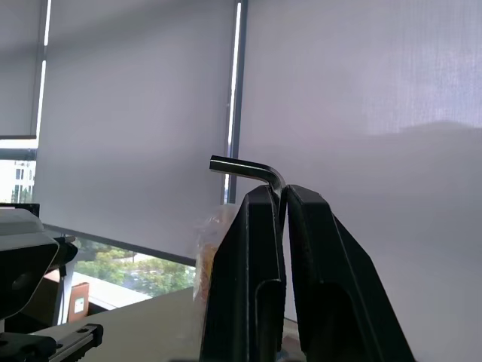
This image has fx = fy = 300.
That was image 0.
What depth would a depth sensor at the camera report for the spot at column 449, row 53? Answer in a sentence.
In this image, the depth of the spot at column 449, row 53 is roughly 51.7 centimeters.
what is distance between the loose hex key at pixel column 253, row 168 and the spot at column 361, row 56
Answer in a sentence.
The distance separating the loose hex key at pixel column 253, row 168 and the spot at column 361, row 56 is roughly 61.7 centimeters.
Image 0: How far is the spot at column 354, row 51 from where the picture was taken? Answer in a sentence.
In camera coordinates, the spot at column 354, row 51 has a depth of 61.2 centimeters.
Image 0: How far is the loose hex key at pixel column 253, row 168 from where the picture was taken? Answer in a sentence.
Measured from the camera, the loose hex key at pixel column 253, row 168 is 9.9 centimeters away.
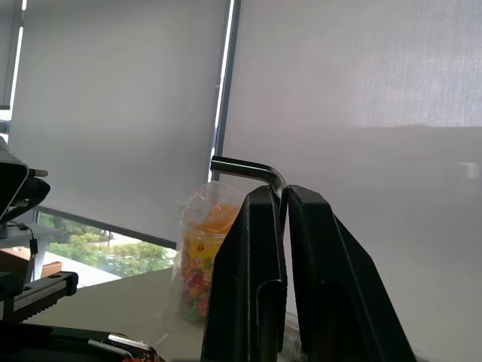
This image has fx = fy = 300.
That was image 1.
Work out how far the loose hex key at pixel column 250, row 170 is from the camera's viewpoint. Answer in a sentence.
In this image, the depth of the loose hex key at pixel column 250, row 170 is roughly 10.1 centimeters.
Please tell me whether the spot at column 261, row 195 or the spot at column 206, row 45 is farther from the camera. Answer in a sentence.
Comparing the spot at column 261, row 195 with the spot at column 206, row 45, the object at greater depth is the spot at column 206, row 45.
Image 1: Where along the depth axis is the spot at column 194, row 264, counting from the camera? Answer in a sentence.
The distance between the lens and the spot at column 194, row 264 is 51.5 centimeters.
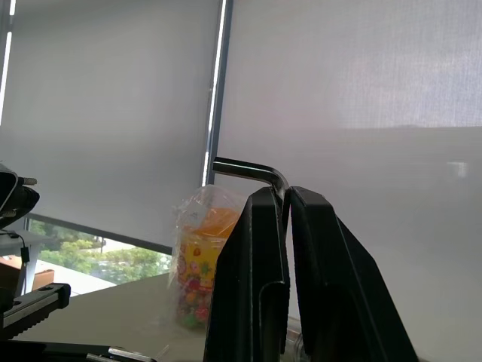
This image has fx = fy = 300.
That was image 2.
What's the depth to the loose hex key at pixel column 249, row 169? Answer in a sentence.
From where the picture was taken, the loose hex key at pixel column 249, row 169 is about 10.2 centimeters away.
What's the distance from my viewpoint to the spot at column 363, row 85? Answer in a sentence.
Along the camera's viewing axis, the spot at column 363, row 85 is 60.7 centimeters out.
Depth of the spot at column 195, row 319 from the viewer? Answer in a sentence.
The distance from the camera to the spot at column 195, row 319 comes out to 50.7 centimeters.
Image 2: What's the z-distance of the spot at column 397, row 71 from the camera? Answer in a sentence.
Judging by eye, the spot at column 397, row 71 is 57.6 centimeters from the camera.
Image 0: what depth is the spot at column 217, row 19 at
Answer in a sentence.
The estimated depth of the spot at column 217, row 19 from the camera is 81.0 centimeters.
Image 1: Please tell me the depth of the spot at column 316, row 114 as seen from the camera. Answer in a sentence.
The z-distance from the camera to the spot at column 316, row 114 is 65.7 centimeters.
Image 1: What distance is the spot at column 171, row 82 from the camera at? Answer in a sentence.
The distance from the camera to the spot at column 171, row 82 comes out to 84.4 centimeters.
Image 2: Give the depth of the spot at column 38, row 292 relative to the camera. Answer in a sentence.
The distance from the camera to the spot at column 38, row 292 is 20.3 centimeters.
